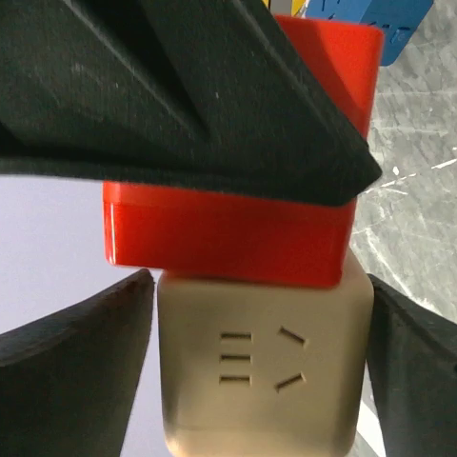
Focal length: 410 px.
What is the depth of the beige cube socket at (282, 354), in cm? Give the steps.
Real size ≈ 5.5 cm
Edges: (160, 354), (365, 354)
Size in the image = 365 - 160 = 205 px
Depth = focal length × real size / size in the image = 410 × 5.5 / 205 = 11.0 cm
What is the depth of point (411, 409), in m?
0.09
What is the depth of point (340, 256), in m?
0.10
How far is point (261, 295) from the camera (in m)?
0.10
